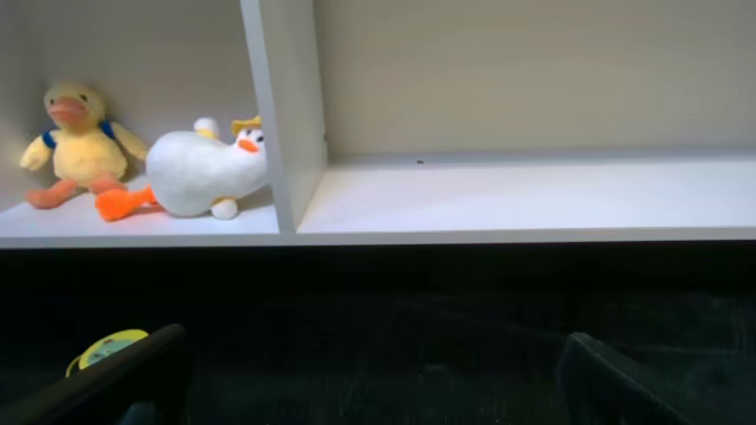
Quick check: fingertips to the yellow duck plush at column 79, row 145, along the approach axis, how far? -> 30.4 centimeters
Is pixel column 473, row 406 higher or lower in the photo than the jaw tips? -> lower
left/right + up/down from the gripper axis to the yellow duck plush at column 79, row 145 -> 31.2 centimeters to the left / 5.0 centimeters down
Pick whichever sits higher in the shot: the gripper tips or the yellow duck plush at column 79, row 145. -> the yellow duck plush at column 79, row 145
